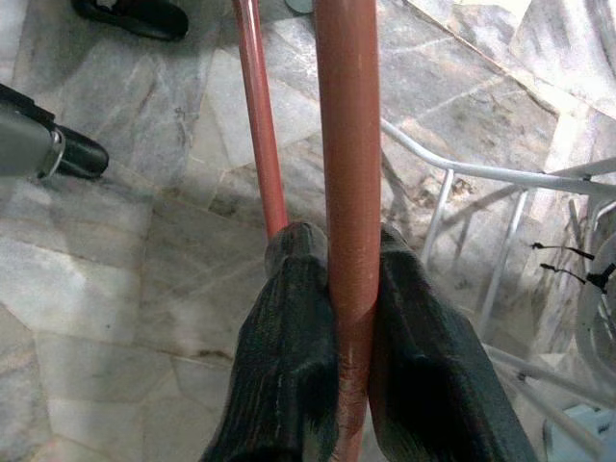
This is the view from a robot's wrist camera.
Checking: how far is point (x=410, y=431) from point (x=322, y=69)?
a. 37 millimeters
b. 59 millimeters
b
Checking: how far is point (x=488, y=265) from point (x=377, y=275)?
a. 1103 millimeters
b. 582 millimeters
a
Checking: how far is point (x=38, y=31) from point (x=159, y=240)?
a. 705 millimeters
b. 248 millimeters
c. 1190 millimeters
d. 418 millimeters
d
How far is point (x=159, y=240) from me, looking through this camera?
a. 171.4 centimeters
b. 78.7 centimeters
b
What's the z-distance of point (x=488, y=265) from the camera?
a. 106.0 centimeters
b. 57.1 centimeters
a
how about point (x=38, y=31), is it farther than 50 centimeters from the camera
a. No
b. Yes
b
